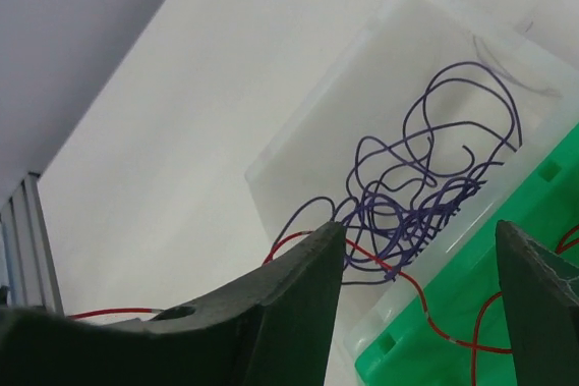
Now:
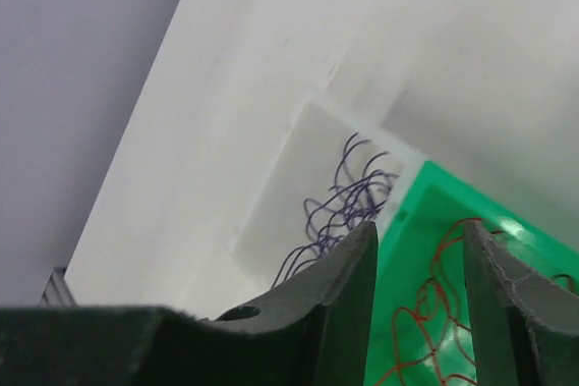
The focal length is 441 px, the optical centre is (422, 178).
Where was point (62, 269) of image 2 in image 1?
[37, 173]
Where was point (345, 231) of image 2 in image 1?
[405, 192]
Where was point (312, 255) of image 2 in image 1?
[350, 213]
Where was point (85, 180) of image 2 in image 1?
[86, 77]
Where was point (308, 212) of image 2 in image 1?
[359, 155]
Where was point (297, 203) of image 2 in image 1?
[351, 138]
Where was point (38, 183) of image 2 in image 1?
[29, 66]
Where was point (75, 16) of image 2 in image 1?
out of view
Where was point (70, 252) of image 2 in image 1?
[51, 155]
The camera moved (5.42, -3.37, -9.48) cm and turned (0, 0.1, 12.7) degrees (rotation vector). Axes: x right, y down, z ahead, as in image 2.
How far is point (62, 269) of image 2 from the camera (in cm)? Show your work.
Match in image 1: (37, 173)
Lens distortion: small
With the camera's turn undone = (37, 173) rotated by (0, -0.1, -12.7) degrees = (44, 258)
Parallax in x = 44 - 62 = -18 px
Pixels from centre = 44 - 422 = -378 px
Depth = (focal length * move right - pixels from centre * move ahead) / parallax = (441 * 5.42 - (-378) * (-9.48)) / (-18) = (2390.22 - 3583.44) / (-18) = -1193.22 / (-18) = 66.3 cm
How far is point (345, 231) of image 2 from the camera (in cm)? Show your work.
Match in image 1: (405, 192)
Lens distortion: small
With the camera's turn undone = (405, 192) rotated by (0, -0.1, -12.7) degrees = (408, 195)
Parallax in x = 408 - 345 = 63 px
Pixels from centre = 408 - 422 = -14 px
Depth = (focal length * move right - pixels from centre * move ahead) / parallax = (441 * 5.42 - (-14) * (-9.48)) / 63 = (2390.22 - 132.72) / 63 = 2257.5 / 63 = 35.8 cm
